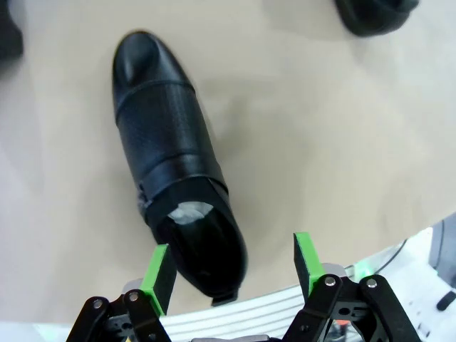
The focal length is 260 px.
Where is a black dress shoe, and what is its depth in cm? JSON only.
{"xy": [184, 204], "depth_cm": 19.0}
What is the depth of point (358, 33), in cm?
25.0
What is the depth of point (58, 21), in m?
0.224
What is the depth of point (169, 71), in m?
0.224
